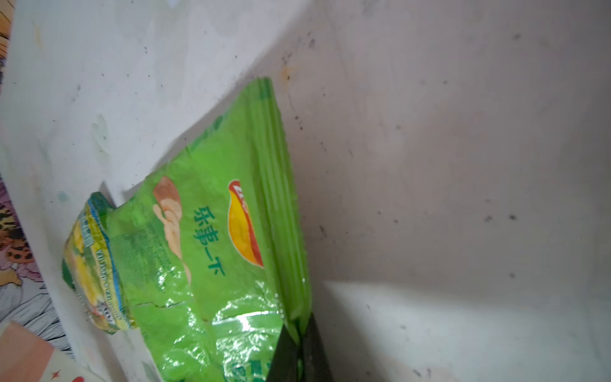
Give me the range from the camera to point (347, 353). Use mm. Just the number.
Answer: 116
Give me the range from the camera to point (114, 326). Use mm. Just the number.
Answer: 222
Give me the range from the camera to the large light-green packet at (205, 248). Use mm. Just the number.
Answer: 118
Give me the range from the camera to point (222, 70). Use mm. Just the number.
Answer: 114
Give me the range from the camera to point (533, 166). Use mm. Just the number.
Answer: 65
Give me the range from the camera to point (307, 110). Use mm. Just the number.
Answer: 95
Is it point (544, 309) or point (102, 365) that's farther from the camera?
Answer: point (102, 365)
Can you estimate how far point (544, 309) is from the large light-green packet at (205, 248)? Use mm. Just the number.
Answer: 141
